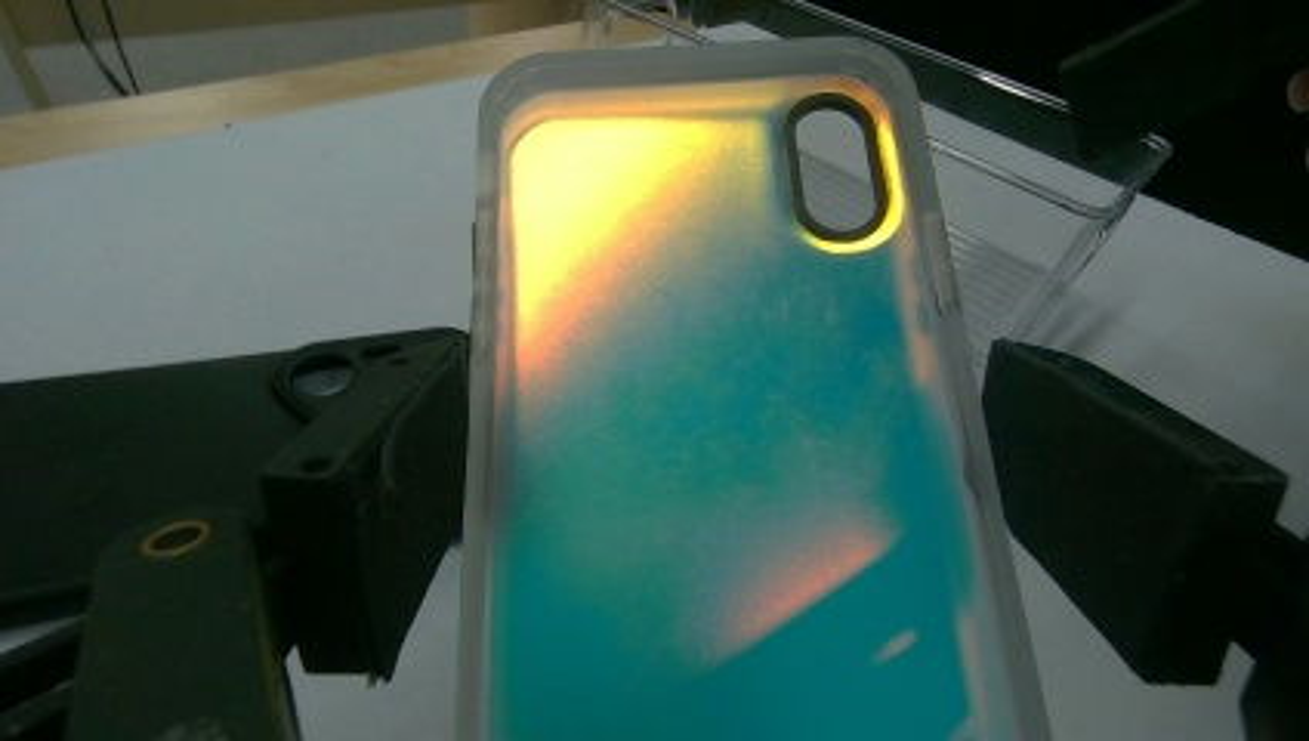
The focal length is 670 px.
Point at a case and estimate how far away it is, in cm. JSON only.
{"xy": [727, 433], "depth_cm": 8.5}
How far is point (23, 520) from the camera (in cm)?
16.2
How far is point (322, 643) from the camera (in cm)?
6.9
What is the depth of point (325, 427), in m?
0.07
